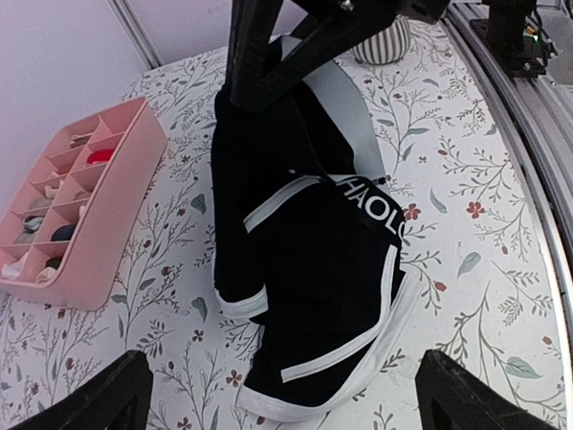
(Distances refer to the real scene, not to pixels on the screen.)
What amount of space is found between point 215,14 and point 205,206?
54.1 centimetres

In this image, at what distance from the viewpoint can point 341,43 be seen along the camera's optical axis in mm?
123

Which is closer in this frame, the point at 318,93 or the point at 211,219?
the point at 318,93

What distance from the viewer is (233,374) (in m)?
0.246

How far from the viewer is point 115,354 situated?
283mm

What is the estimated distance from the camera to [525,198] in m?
0.259

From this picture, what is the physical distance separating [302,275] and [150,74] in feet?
2.290

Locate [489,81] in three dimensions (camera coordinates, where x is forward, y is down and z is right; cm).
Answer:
(37.6, -18.7, 28.9)

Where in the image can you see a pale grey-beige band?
(351, 112)

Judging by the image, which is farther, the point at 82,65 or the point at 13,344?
the point at 82,65

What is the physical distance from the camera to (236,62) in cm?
12.4

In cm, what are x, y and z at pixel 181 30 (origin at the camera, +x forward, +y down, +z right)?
(69.0, -45.6, -26.0)

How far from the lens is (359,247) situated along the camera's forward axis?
23.7 cm

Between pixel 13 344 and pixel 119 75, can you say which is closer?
pixel 13 344

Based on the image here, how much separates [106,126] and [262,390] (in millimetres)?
455

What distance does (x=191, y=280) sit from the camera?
31.4 cm

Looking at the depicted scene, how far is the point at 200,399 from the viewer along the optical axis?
239 millimetres

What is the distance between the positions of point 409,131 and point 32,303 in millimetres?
558
